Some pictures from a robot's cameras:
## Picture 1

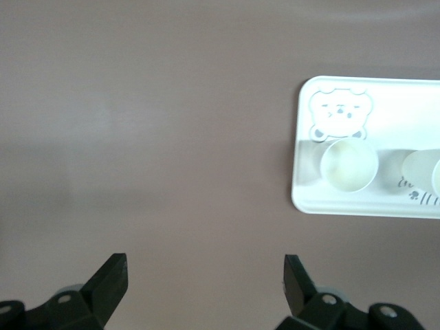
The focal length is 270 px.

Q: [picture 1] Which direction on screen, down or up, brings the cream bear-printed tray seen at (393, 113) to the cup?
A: down
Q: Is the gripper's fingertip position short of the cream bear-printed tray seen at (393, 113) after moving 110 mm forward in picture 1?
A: yep
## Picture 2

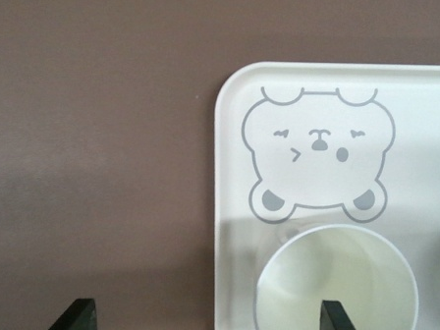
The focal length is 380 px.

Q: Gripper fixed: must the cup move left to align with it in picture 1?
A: yep
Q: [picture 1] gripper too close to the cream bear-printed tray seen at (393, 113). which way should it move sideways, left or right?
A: left
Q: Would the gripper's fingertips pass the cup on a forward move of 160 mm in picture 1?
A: nope
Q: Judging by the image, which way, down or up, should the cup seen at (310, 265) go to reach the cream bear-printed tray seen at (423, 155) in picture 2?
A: up
